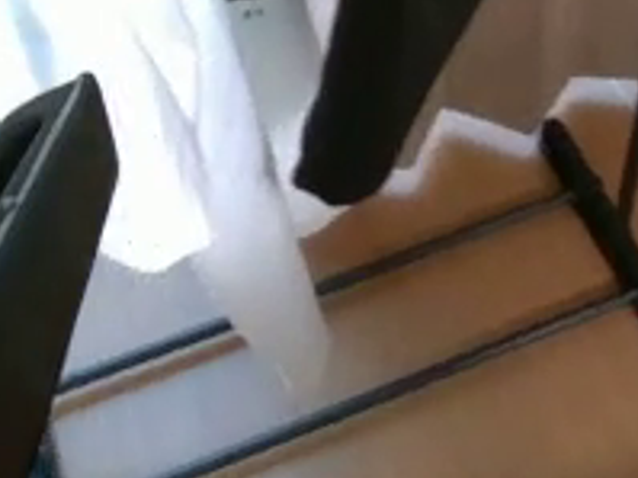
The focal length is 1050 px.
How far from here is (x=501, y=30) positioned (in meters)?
1.287

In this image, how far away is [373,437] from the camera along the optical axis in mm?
1232

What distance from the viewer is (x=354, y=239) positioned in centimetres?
137.3

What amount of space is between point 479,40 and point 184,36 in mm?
859

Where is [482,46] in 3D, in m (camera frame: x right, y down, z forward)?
(0.215, -0.248, 1.317)

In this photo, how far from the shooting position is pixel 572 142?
4.526 ft

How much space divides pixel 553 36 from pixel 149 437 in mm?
700

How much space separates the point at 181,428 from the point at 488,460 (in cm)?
36.6

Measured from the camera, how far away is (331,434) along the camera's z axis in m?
1.243

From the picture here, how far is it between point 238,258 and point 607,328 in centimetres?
68.1

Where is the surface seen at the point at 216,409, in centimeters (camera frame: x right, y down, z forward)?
(-11.5, 20.1, 128.6)

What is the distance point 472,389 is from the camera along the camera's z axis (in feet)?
4.083

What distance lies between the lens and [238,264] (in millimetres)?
731

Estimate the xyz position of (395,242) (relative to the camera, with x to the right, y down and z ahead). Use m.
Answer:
(0.106, 0.003, 1.362)

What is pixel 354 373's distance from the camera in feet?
4.173

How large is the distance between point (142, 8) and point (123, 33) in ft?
0.074

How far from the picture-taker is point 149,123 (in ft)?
1.565
